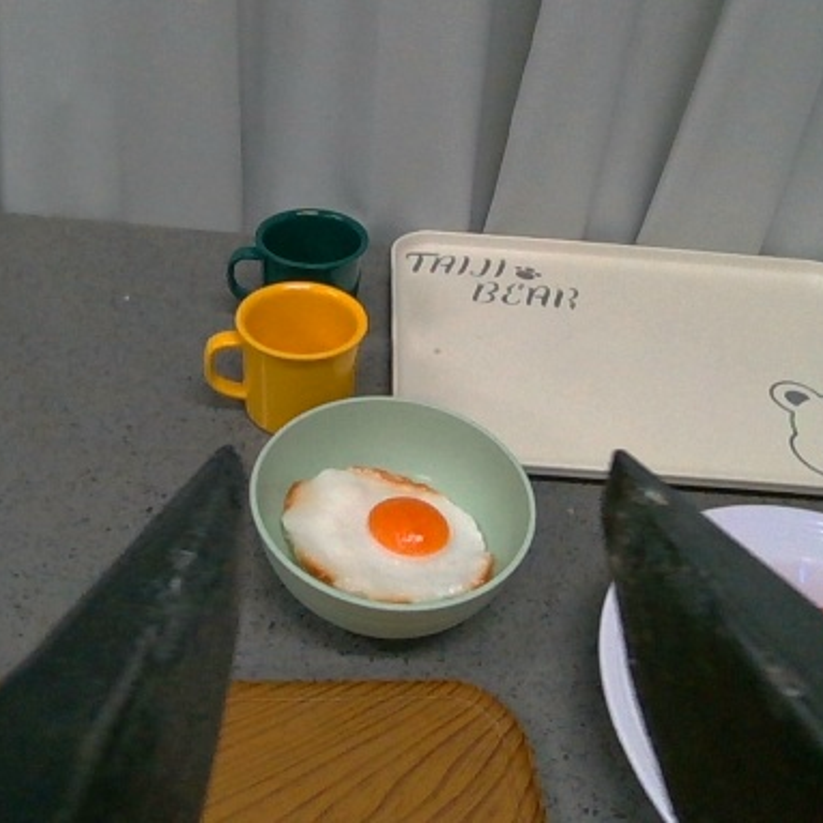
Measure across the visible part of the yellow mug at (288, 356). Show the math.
Real size ≈ 9.2 cm
Edge pixels: (246, 407), (343, 292)
Size in pixels = √((343 - 246)² + (407 - 292)²) = 150 px
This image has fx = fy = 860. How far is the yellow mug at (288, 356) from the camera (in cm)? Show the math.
Distance from the camera = focal length × real size / size in pixels = 860 × 9.2 / 150 = 52.7 cm
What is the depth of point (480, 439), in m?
0.445
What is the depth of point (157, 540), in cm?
8.1
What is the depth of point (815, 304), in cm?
68.5
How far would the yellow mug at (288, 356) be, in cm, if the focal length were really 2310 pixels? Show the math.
Distance from the camera = focal length × real size / size in pixels = 2310 × 9.2 / 150 = 141.7 cm
